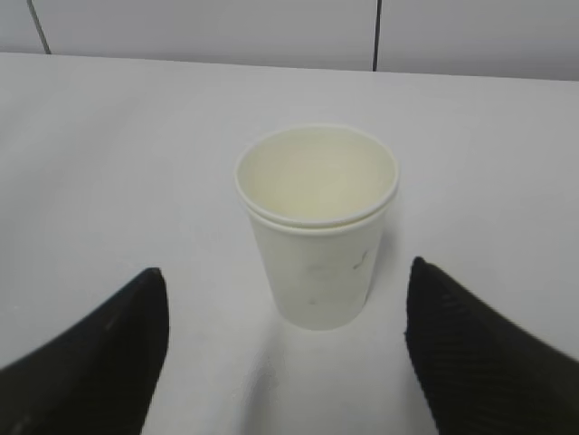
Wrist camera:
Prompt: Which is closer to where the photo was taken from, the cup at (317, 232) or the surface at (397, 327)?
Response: From the camera's viewpoint, the closer of the cup at (317, 232) and the surface at (397, 327) is the cup at (317, 232).

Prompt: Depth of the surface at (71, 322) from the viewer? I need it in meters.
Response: From the viewpoint of this photo, the surface at (71, 322) is 0.250 meters away.

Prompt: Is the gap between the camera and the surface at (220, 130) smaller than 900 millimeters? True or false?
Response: True.

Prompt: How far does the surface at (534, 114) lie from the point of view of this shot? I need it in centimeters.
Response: Looking through the camera, the surface at (534, 114) is about 38.4 centimeters away.

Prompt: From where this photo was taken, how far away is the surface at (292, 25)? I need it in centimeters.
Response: The z-distance from the camera to the surface at (292, 25) is 47.2 centimeters.

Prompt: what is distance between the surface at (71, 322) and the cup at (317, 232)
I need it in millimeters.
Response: The distance separating the surface at (71, 322) and the cup at (317, 232) is roughly 162 millimeters.

